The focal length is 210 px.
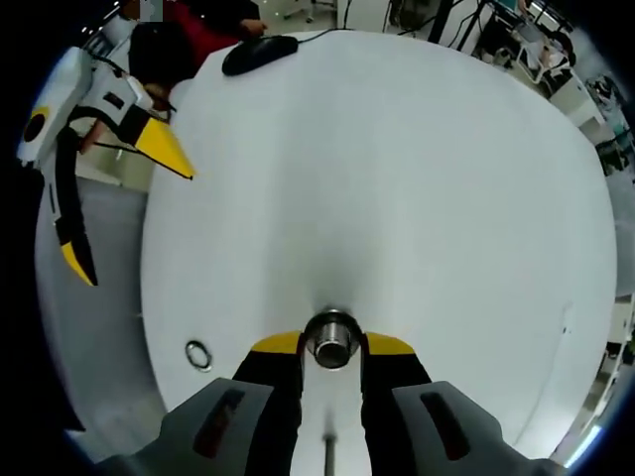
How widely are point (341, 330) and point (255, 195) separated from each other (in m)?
0.131

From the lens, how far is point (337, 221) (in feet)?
0.554

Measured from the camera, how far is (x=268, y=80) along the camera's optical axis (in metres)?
0.195

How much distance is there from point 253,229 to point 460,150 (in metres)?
0.220

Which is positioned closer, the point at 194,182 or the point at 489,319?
the point at 489,319

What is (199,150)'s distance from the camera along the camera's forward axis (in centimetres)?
18.7

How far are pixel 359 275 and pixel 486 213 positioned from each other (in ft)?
0.470

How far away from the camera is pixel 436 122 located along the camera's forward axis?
177 mm

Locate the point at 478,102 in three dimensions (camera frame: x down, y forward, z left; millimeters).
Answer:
(-191, 179, -209)

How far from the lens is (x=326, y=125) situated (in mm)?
181

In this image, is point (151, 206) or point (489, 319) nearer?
point (489, 319)

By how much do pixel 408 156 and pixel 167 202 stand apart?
0.834 ft

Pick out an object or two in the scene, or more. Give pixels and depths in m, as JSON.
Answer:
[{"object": "large bolt", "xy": [331, 339], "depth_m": 0.099}]

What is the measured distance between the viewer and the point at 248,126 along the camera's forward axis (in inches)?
7.34

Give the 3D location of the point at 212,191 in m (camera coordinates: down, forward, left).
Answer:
(-0.049, 0.179, 0.108)

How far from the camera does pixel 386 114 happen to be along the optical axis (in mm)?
180

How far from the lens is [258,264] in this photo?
168 mm
